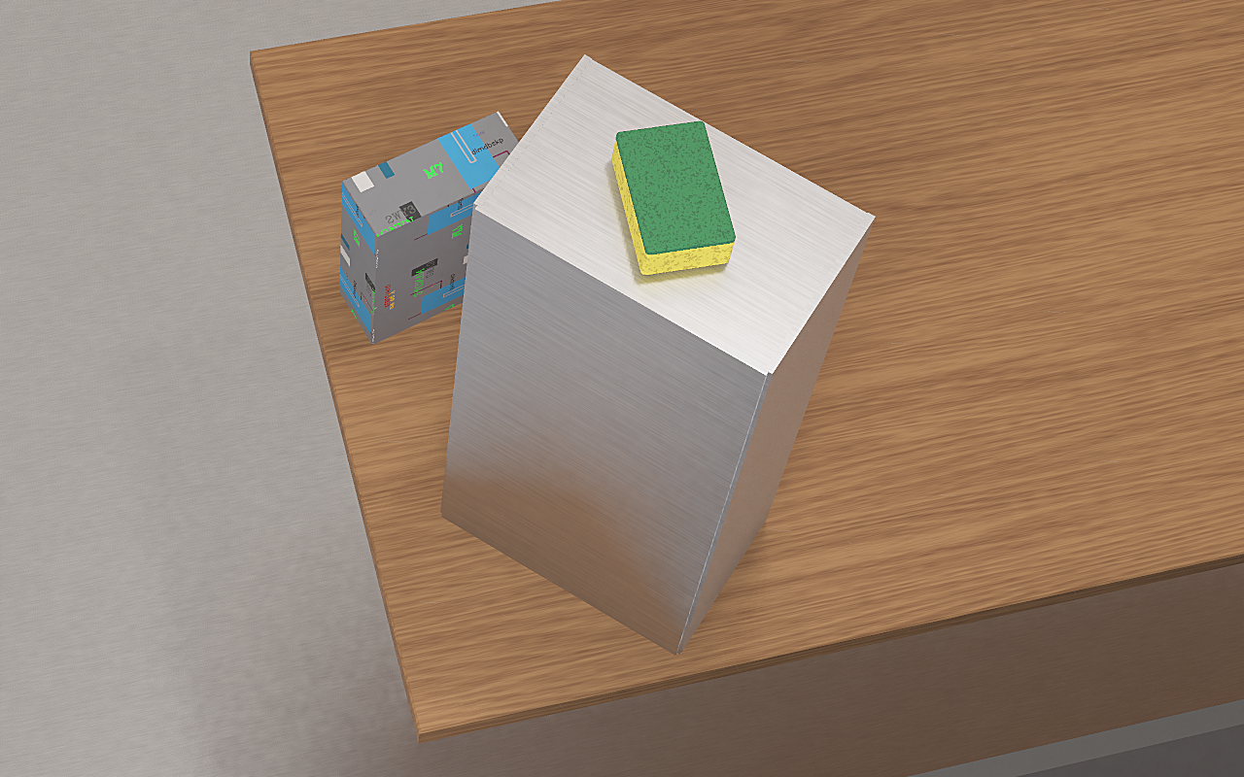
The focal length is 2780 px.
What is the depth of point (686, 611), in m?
2.486
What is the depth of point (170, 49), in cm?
376.6
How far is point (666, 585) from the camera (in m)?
2.465
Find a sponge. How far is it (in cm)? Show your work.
Location: (673, 197)
Edges: (655, 127), (691, 267)
Apparent span = sqrt((691 - 655)^2 + (267 - 127)^2) = 145 px
Physical span ≈ 11.3 cm
Depth = focal length * physical span / apparent span = 2780 * 11.3 / 145 = 216.6 cm
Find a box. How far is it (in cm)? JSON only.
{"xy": [416, 226], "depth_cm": 253.2}
